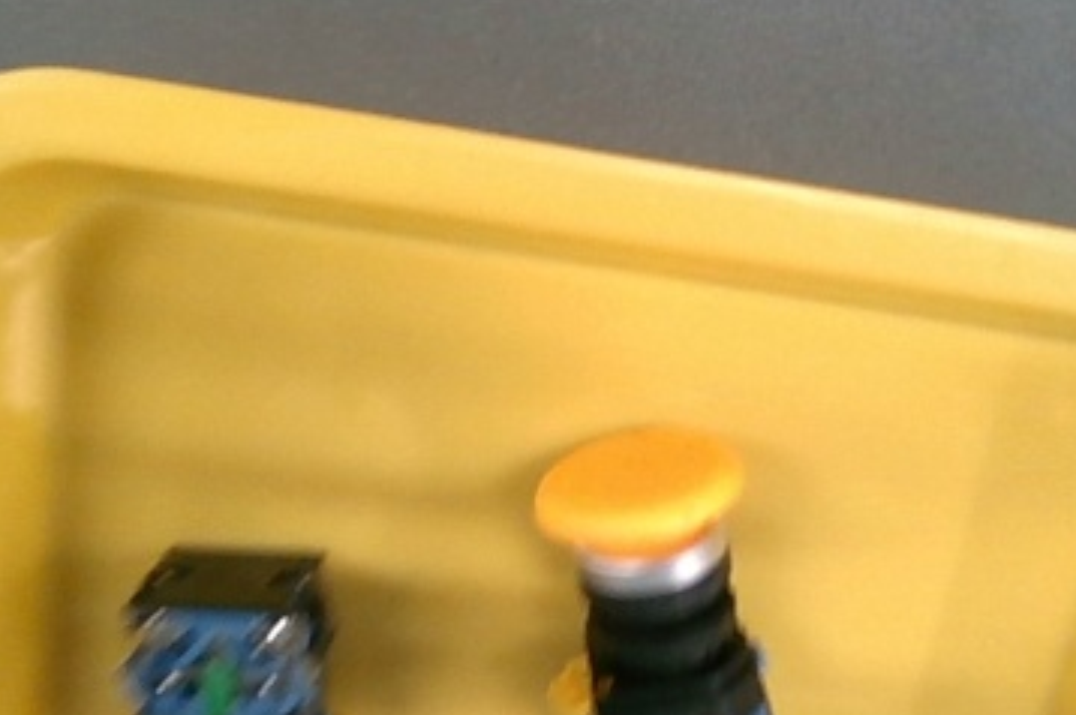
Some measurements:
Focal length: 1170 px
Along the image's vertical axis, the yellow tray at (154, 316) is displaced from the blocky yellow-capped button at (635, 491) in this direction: up.
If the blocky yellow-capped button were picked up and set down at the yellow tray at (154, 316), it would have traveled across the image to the left.
